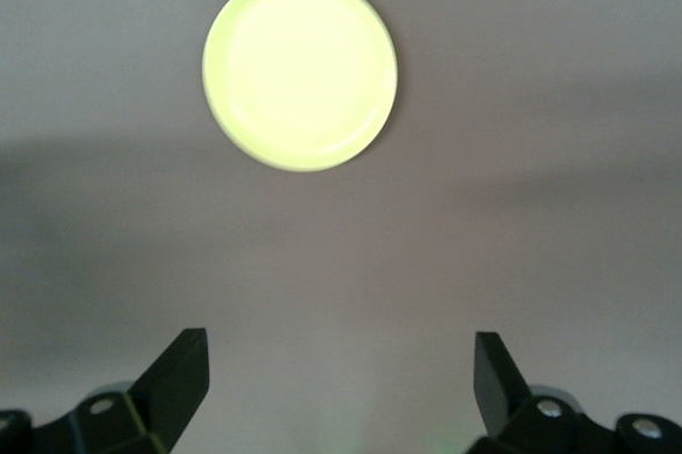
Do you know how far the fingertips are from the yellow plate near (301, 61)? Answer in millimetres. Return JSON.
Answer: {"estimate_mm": 330}
